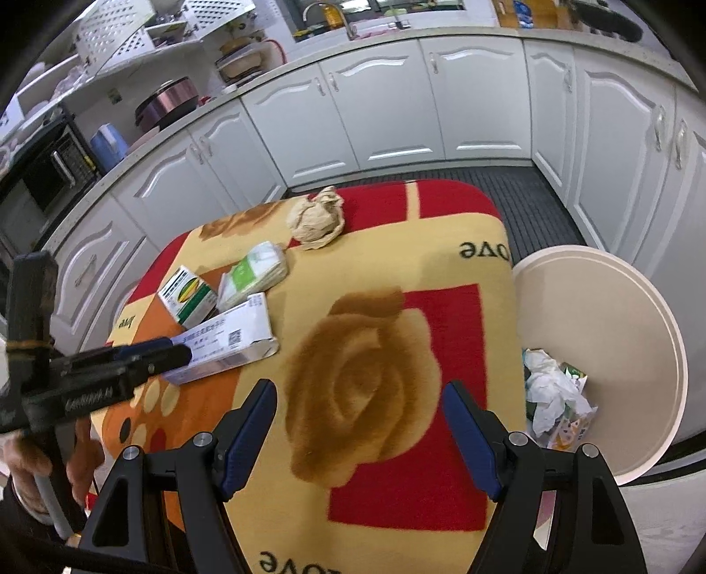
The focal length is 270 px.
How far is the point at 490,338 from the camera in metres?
0.158

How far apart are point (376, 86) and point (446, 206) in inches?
44.79

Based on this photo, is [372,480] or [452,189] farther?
[452,189]

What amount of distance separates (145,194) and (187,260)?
1.985ft

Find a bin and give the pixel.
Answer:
[618,331]

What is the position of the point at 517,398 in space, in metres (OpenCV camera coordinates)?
(0.096, 0.050, 0.136)

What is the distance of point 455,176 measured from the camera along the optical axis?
115.7 centimetres

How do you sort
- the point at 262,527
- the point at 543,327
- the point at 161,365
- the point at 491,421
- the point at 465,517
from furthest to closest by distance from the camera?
the point at 543,327 → the point at 161,365 → the point at 262,527 → the point at 465,517 → the point at 491,421

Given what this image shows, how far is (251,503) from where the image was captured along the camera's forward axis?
0.138 metres

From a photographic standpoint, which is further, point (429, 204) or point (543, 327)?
point (543, 327)

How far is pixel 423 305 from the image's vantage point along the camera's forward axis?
7.36 inches

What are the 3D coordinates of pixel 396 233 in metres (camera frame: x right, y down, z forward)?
(0.037, -0.072, 0.236)

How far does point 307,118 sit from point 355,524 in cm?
148.4

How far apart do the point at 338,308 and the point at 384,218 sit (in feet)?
0.354

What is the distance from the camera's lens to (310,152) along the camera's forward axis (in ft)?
4.156

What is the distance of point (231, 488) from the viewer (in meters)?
0.062

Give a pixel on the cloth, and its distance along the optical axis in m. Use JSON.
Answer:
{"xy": [397, 265], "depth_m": 0.215}

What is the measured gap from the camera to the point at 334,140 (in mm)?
1192

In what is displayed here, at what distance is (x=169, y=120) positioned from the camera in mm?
743
